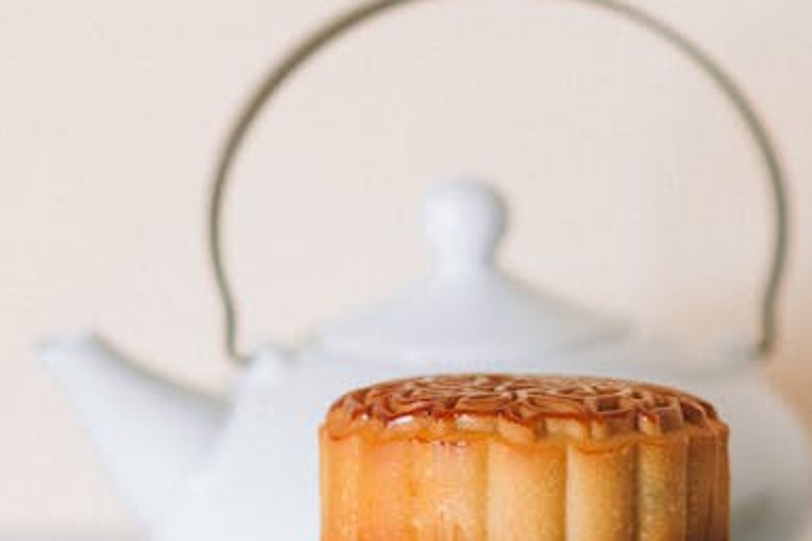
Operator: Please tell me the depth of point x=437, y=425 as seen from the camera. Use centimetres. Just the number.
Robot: 76.5
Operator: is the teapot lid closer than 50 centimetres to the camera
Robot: No.
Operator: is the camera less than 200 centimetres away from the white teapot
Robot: Yes.
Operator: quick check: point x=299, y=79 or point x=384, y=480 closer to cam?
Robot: point x=384, y=480
